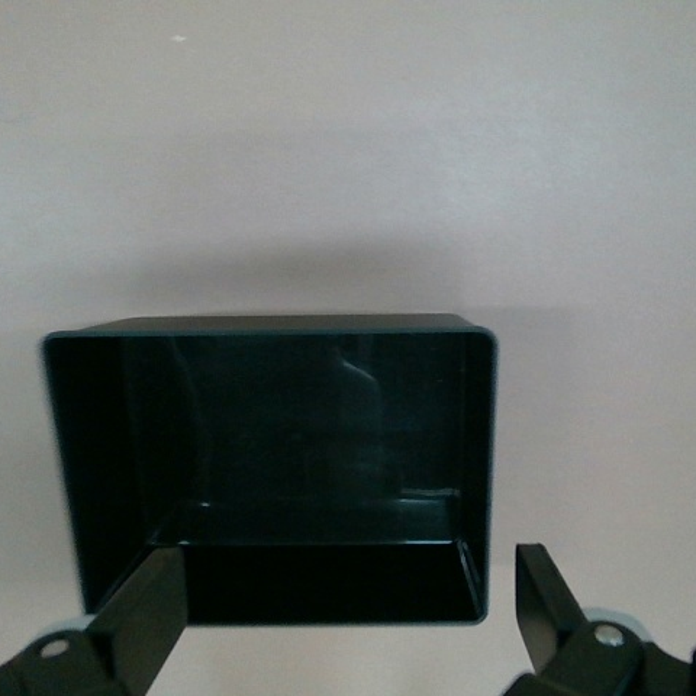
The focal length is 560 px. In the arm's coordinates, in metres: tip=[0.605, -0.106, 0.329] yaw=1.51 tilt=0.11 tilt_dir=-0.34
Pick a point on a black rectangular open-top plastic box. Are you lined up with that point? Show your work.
Black rectangular open-top plastic box: at (308, 453)
Going straight down, the gripper lands at: (383, 337)
Error right in the picture ≈ -0.068 m
Error up in the picture ≈ -0.103 m
Picture right, in the arm's axes = (cos(yaw), sin(yaw)) = (cos(1.51), sin(1.51)) = (0.061, 0.998)
Picture up, in the arm's axes = (-sin(yaw), cos(yaw)) = (-0.998, 0.061)
Move = error right × picture right + error up × picture up = -0.068 × (0.061, 0.998) + (-0.103) × (-0.998, 0.061) = (0.099, -0.074) m
Target = tip + move = (0.605, -0.106) + (0.099, -0.074) = (0.704, -0.180) m
Length of the move = √(0.099² + (-0.074)²) = 0.124 m
Lined up (within 0.02 m)? 0.124 ≥ 0.02, so no
